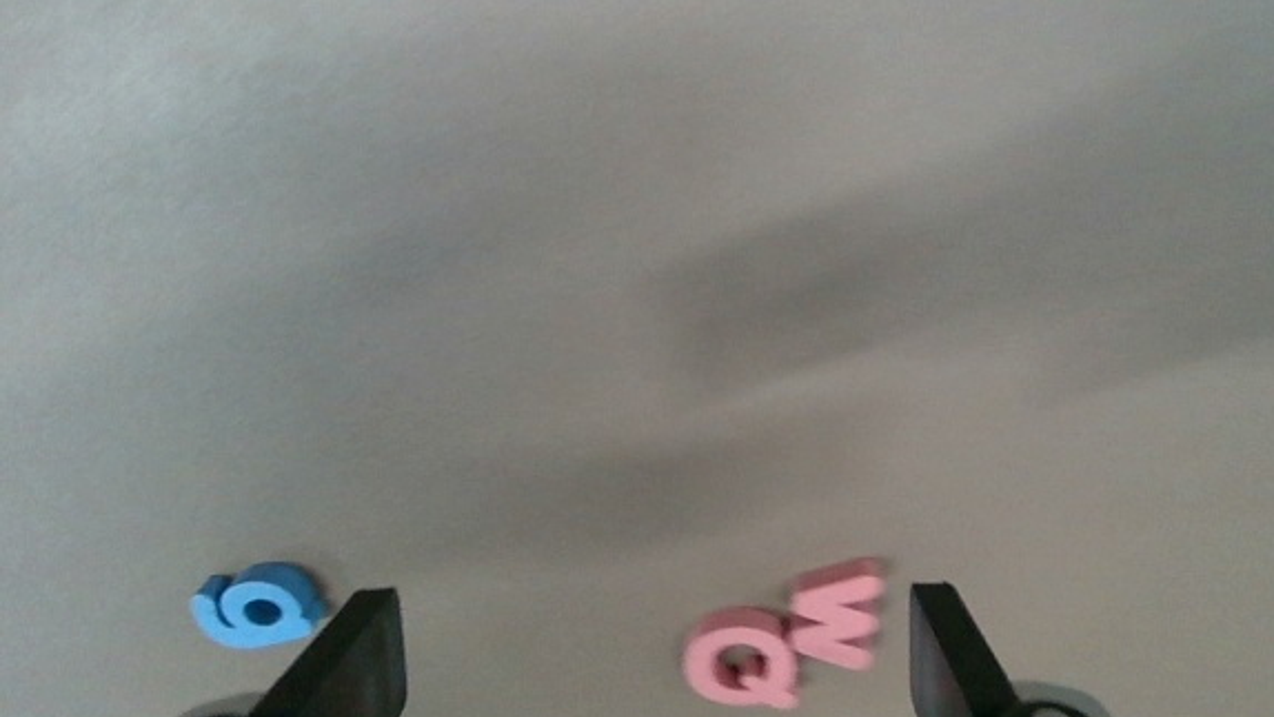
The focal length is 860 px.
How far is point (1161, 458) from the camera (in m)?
0.233
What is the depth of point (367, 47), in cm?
19.4
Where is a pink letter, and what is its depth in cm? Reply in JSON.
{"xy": [766, 675], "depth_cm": 25.5}
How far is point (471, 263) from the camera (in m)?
0.214
